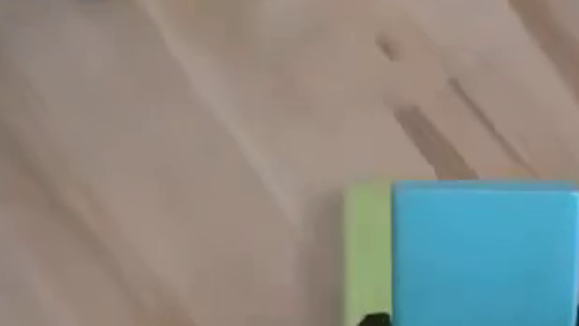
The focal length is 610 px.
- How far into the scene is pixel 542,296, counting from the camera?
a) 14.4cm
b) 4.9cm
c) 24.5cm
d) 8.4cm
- d)
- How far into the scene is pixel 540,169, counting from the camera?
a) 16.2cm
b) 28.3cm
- a)
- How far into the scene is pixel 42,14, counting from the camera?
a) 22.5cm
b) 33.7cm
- a)
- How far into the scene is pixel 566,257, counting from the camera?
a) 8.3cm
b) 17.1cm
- a)
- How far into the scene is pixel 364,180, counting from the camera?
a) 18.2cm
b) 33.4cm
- a)
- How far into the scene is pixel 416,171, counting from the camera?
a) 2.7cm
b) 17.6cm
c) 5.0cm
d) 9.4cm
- b)
